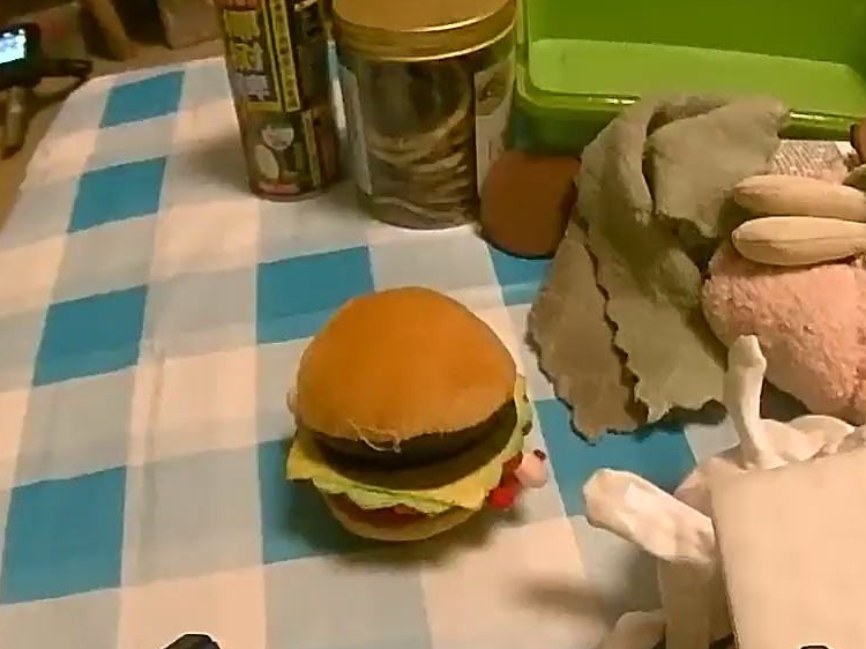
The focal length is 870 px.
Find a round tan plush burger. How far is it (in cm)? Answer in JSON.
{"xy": [412, 411], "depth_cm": 25.2}
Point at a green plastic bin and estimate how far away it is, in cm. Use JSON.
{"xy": [612, 25], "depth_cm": 51.2}
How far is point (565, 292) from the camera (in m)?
0.358
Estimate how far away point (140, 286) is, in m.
0.382
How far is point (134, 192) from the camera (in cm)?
42.9
